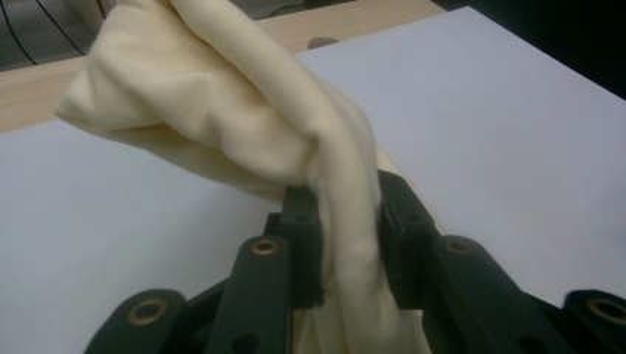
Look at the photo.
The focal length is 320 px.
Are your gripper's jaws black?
Yes, your gripper's jaws are black.
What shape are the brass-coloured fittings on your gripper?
Round, like rings
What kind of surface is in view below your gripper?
A tabletop with a white covering
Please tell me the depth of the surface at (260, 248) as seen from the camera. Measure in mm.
Around 73 mm
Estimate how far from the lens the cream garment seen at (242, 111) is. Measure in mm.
Around 87 mm
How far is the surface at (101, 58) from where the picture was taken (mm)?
Around 84 mm
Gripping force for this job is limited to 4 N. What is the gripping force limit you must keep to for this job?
4 N
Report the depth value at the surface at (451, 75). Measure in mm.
Around 349 mm
